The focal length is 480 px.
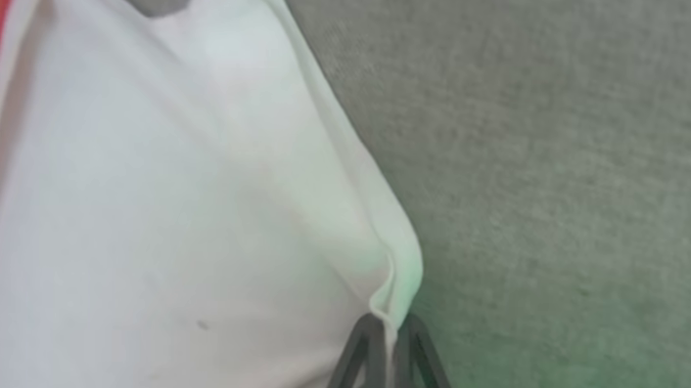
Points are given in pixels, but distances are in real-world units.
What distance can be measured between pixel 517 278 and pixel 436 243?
18 millimetres

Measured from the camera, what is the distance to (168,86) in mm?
105

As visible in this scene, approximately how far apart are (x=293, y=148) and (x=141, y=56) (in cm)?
3.8

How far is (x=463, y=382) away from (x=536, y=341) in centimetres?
1.7

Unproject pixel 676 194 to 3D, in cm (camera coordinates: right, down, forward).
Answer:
(6.9, 0.0, 9.6)

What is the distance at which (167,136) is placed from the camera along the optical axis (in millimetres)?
103

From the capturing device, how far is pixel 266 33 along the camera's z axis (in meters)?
0.10

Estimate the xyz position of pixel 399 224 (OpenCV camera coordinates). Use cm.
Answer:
(1.1, 0.6, 9.5)

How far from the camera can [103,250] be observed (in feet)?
0.33

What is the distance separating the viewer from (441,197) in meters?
0.10

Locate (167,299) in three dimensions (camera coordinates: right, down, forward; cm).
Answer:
(-3.5, 2.1, 9.7)

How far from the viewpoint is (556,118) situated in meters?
0.10

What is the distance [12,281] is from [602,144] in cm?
12.4

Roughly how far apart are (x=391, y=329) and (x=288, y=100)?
5.0 centimetres

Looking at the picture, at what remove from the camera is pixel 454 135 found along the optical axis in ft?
0.34

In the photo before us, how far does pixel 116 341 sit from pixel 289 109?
5.7 cm

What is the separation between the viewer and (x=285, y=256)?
0.10 m

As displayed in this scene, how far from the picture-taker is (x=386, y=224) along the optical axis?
9.4 centimetres
